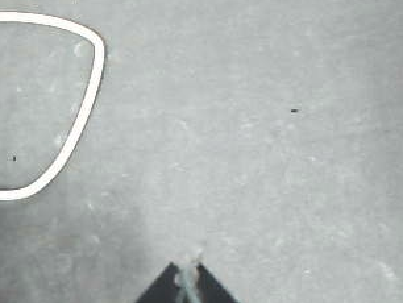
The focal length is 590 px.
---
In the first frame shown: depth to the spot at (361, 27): 46 cm.
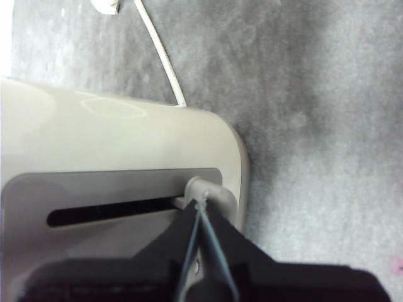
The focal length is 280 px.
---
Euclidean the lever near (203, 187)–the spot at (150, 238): 3 cm.
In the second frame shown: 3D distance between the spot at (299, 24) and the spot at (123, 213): 16 cm.
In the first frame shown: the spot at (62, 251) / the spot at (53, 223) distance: 2 cm.
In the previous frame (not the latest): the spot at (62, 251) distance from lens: 43 cm.
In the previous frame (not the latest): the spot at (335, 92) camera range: 45 cm.
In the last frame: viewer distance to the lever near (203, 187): 14 cm.
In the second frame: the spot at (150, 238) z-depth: 14 cm.
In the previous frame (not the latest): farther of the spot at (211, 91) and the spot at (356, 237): The spot at (211, 91).
